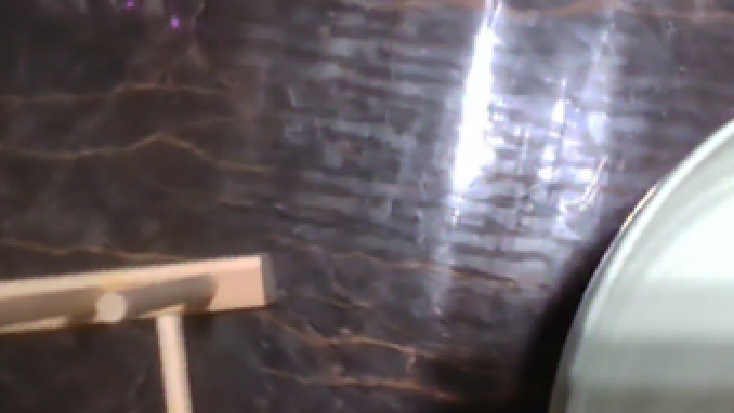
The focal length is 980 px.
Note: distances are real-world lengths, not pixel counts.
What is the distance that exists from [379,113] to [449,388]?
0.355 feet

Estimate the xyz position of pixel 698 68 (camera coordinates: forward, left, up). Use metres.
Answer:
(0.363, -0.121, 0.050)

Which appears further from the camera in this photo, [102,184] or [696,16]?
[102,184]

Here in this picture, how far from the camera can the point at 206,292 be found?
1.147 feet

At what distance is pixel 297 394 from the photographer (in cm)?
37.7

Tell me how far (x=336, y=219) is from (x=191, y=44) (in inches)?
3.47

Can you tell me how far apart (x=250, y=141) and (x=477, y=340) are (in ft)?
0.382

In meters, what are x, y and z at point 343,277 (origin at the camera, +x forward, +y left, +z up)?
(0.376, 0.009, -0.028)

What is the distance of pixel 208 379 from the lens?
381 mm

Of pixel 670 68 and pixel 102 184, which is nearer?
pixel 670 68

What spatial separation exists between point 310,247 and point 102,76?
0.347 ft

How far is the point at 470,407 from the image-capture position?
0.368 meters

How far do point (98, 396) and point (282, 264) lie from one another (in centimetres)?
9.1

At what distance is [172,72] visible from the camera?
387 millimetres

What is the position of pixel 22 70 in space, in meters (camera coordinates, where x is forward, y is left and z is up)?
(0.394, 0.135, 0.053)

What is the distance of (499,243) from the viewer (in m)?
0.369

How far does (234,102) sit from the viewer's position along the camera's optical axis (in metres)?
0.383

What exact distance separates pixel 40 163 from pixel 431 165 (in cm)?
15.5

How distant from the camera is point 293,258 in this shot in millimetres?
379

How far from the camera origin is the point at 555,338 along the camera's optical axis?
1.199ft
